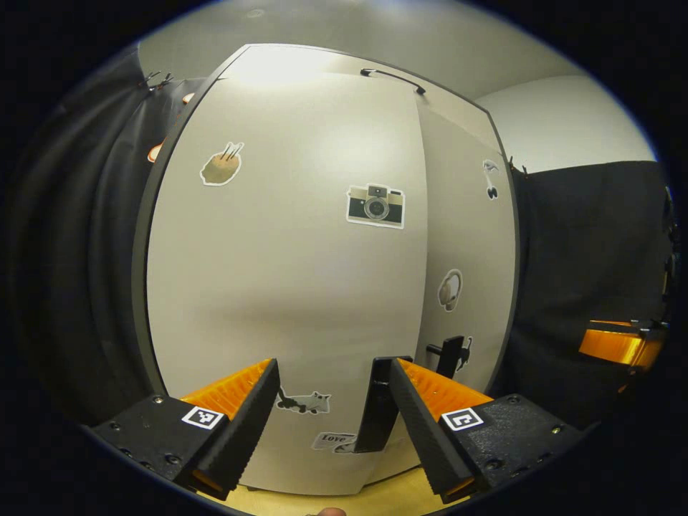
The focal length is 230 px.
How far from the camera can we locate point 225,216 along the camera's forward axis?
0.162 m

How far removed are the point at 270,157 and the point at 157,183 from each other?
0.112m

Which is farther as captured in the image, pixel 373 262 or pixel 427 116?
pixel 427 116

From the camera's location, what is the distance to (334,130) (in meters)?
0.187

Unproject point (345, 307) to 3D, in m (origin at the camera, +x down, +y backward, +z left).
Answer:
(0.044, -0.178, -0.002)

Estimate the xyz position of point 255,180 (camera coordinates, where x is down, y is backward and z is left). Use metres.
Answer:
(-0.072, -0.169, 0.072)

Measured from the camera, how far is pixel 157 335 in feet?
0.457

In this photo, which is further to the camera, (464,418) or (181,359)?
(181,359)

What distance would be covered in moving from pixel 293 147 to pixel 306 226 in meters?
0.084

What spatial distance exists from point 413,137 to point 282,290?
0.707 feet

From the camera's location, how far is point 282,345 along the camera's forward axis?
0.165 metres

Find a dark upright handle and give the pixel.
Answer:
(378, 412)

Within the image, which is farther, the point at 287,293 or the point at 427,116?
the point at 427,116

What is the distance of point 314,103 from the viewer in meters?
0.185

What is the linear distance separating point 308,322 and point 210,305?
0.080 metres

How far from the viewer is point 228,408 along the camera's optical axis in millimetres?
72

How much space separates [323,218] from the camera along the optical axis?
17.9 centimetres

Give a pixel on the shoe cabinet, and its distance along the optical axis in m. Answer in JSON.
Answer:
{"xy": [279, 287], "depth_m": 0.168}

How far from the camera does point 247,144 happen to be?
6.62 inches

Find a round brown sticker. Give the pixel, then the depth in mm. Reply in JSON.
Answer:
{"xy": [222, 166], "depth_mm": 163}
